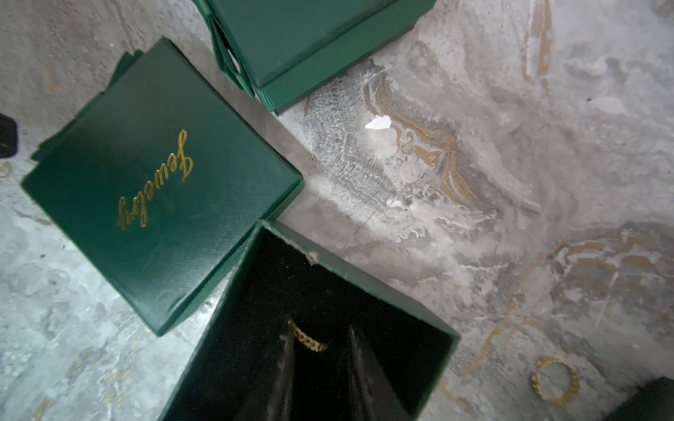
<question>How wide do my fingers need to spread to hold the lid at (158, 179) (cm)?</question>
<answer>8.1 cm</answer>
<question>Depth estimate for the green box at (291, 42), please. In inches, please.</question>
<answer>3.3 in</answer>
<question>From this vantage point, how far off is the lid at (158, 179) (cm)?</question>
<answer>9.7 cm</answer>
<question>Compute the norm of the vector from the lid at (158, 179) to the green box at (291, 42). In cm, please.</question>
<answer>7.3 cm</answer>
